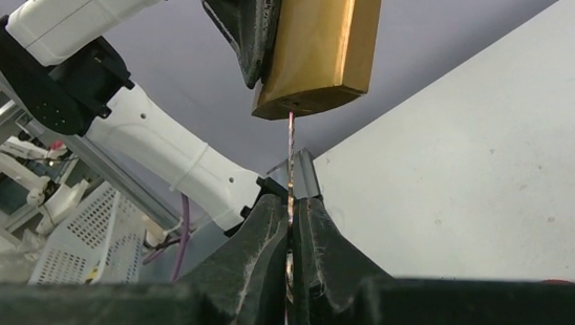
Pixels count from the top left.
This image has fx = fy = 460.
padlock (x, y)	(324, 15)
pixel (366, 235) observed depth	614 mm.
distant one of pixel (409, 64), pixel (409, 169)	Pixel (409, 64).
